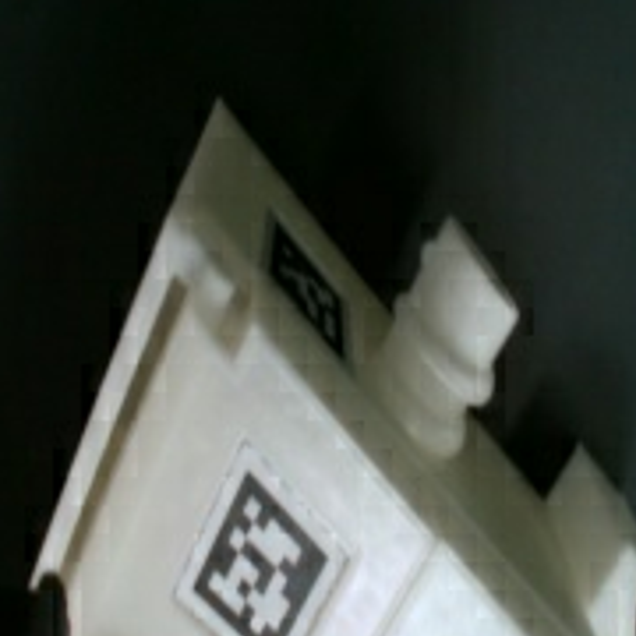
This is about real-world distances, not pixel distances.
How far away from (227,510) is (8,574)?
11.3cm

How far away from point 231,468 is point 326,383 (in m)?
0.020

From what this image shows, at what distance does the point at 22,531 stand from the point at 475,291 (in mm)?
146

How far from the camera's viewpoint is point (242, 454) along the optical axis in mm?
106

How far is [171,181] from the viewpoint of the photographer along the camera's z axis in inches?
6.01

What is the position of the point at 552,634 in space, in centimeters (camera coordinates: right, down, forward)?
(5.2, 3.9, 12.4)

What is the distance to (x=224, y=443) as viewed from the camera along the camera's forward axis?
105mm

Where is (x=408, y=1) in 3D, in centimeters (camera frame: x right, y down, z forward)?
(2.3, -4.5, 14.3)

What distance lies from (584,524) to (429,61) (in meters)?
0.085

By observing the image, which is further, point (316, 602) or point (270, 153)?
point (270, 153)

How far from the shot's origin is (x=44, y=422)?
169 mm

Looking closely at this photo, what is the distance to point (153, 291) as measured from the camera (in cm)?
10.0

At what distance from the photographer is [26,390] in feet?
0.546

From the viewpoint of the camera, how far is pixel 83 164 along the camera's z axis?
0.151 metres

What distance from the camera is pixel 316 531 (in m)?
0.111

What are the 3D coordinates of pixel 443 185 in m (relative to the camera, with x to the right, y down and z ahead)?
(0.034, -0.020, 0.154)

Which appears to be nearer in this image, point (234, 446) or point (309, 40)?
point (234, 446)

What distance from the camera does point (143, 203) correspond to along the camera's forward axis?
0.154 m

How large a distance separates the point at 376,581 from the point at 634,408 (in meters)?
0.102
